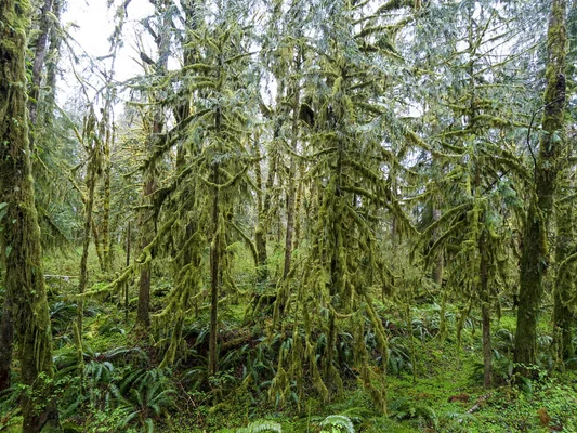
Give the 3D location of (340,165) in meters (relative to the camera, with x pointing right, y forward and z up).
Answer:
(0.81, 4.91, 0.80)

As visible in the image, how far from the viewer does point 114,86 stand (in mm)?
5886

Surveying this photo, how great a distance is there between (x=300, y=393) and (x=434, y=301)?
7.44 meters

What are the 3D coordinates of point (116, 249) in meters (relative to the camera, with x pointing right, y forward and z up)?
(-6.11, 11.16, -1.17)

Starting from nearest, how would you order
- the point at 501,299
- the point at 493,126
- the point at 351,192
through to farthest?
the point at 351,192
the point at 493,126
the point at 501,299

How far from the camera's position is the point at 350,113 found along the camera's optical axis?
4403 millimetres

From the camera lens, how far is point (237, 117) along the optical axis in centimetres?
683

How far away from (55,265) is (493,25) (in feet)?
52.8

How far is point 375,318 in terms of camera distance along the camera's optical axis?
4.67 metres

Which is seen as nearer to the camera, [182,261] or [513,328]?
[182,261]

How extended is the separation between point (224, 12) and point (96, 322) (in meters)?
8.38

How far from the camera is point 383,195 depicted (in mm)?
4879

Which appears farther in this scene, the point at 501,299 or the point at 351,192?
the point at 501,299

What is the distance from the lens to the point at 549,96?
528 cm

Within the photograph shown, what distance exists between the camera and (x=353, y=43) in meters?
4.40

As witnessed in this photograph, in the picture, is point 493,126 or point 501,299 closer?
point 493,126

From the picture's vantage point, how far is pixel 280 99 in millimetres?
8929

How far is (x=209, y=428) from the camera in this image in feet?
18.6

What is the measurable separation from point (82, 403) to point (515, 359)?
27.0ft

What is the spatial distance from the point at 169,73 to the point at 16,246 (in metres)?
3.86

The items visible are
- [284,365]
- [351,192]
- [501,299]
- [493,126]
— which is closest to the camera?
[351,192]

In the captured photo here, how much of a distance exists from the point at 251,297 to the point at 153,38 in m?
7.25

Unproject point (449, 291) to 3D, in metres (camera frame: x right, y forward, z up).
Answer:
(3.05, 5.98, -1.42)
